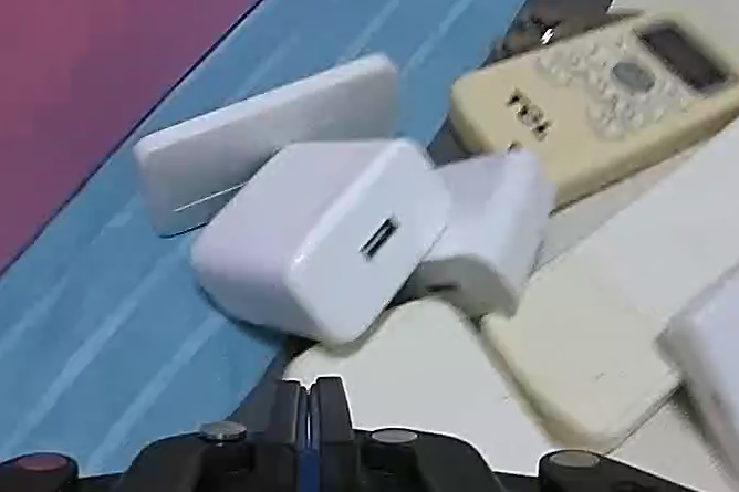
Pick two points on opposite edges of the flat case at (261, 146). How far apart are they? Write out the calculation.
Real span ≈ 8.0 cm
Opposite edges: (146, 189), (398, 97)
Apparent span = √((398 − 146)² + (189 − 97)²) = 268 px
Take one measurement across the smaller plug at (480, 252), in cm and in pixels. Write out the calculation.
Real span ≈ 4.4 cm
Opposite edges: (468, 312), (501, 154)
Apparent span = √((501 − 468)² + (312 − 154)²) = 161 px
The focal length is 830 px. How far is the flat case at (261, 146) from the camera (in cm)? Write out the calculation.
Depth = focal length × real span ÷ apparent span = 830 × 8.0 ÷ 268 = 24.8 cm
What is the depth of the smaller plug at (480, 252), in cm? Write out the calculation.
Depth = focal length × real span ÷ apparent span = 830 × 4.4 ÷ 161 = 22.7 cm
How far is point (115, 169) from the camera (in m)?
0.27
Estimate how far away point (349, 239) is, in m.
0.20
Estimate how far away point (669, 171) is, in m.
0.26
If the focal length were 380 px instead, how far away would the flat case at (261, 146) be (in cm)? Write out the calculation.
Depth = focal length × real span ÷ apparent span = 380 × 8.0 ÷ 268 = 11.3 cm
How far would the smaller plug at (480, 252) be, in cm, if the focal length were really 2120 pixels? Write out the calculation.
Depth = focal length × real span ÷ apparent span = 2120 × 4.4 ÷ 161 = 57.9 cm
